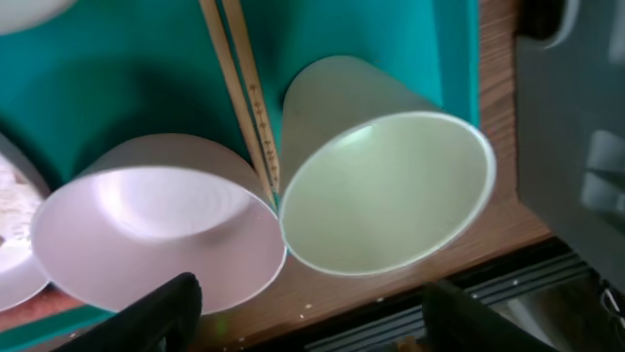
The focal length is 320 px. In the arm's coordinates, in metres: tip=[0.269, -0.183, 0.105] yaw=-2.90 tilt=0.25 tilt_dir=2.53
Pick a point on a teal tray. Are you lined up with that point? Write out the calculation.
Teal tray: pixel (116, 67)
Spot straight below the gripper: (299, 230)
Gap right in the image ≈ -0.076 m
Gap up in the image ≈ 0.036 m
Image right, in the arm's axes = (cos(yaw), sin(yaw)) = (cos(-2.90), sin(-2.90)) = (-0.971, -0.239)
Image up, in the arm's axes = (-sin(yaw), cos(yaw)) = (0.239, -0.971)
Move = gap right × image right + gap up × image up = -0.076 × (-0.971, -0.239) + 0.036 × (0.239, -0.971) = (0.082, -0.017) m
Target = tip + move = (0.269, -0.183) + (0.082, -0.017) = (0.351, -0.200) m
Length of the move = √(0.082² + (-0.017)²) = 0.084 m
Lined up (within 0.02 m)? 0.084 ≥ 0.02, so no
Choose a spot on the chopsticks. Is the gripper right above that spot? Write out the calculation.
Chopsticks: pixel (248, 108)
Spot straight below the gripper: (299, 230)
Gap right in the image ≈ -0.018 m
Gap up in the image ≈ 0.013 m
Image right, in the arm's axes = (cos(yaw), sin(yaw)) = (cos(-2.90), sin(-2.90)) = (-0.971, -0.239)
Image up, in the arm's axes = (-sin(yaw), cos(yaw)) = (0.239, -0.971)
Move = gap right × image right + gap up × image up = -0.018 × (-0.971, -0.239) + 0.013 × (0.239, -0.971) = (0.021, -0.008) m
Target = tip + move = (0.269, -0.183) + (0.021, -0.008) = (0.290, -0.191) m
Length of the move = √(0.021² + (-0.008)²) = 0.022 m
Lined up (within 0.02 m)? 0.022 ≥ 0.02, so no
